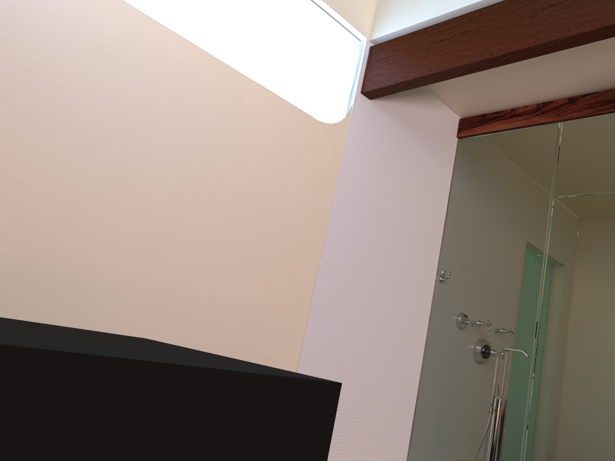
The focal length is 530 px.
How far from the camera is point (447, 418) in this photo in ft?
10.2

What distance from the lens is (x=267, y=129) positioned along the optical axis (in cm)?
242

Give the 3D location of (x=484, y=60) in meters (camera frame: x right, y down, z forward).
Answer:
(0.80, -0.87, 2.41)

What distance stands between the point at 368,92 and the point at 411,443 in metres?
2.07

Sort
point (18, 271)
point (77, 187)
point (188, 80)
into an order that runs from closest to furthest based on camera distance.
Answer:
point (18, 271)
point (77, 187)
point (188, 80)

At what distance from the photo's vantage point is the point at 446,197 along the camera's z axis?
3.51 m

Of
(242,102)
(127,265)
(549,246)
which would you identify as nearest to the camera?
(127,265)

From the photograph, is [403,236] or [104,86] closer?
[104,86]

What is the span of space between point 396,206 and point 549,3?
126 cm

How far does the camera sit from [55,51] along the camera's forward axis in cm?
178

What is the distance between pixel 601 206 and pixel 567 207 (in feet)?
0.56

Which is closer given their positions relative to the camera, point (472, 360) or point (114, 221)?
point (114, 221)

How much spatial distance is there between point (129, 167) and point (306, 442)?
51.7 inches

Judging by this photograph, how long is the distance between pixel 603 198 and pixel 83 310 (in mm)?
2606

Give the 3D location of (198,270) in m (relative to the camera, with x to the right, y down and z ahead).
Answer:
(-0.44, 0.08, 2.15)

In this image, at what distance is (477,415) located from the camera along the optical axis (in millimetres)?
2984

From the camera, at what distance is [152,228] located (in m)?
2.00

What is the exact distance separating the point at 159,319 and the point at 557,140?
2.49 metres

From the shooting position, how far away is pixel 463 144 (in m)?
3.58

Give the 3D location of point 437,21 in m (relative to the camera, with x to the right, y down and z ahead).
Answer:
(0.66, -1.18, 2.72)

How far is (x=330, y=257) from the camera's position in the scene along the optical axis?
8.85 feet

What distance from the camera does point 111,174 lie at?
1892 millimetres

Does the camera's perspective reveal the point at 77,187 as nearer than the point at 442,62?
Yes
